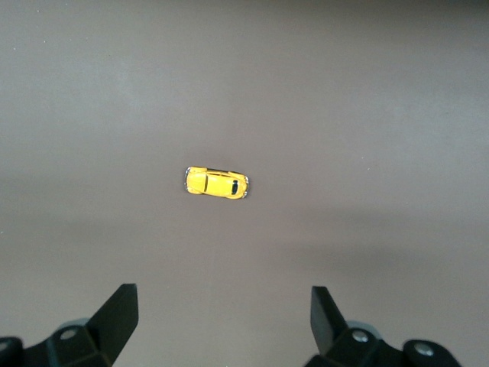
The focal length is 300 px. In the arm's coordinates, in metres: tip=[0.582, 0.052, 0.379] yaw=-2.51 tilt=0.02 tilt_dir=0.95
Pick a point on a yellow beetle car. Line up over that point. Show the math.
Yellow beetle car: pixel (216, 183)
Where the gripper would land: (242, 193)
Offset right in the picture ≈ -0.043 m
Offset up in the picture ≈ 0.021 m
Picture right, in the arm's axes = (cos(yaw), sin(yaw)) = (cos(-2.51), sin(-2.51)) = (-0.807, -0.590)
Picture up, in the arm's axes = (-sin(yaw), cos(yaw)) = (0.590, -0.807)
Move = offset right · picture right + offset up · picture up = -0.043 · (-0.807, -0.590) + 0.021 · (0.590, -0.807) = (0.047, 0.008) m
New position = tip + move = (0.582, 0.052) + (0.047, 0.008) = (0.629, 0.060) m
Distance to move = √(0.047² + 0.008²) = 0.048 m
Lined up before moving (within 0.02 m)? 0.048 ≥ 0.02, so no
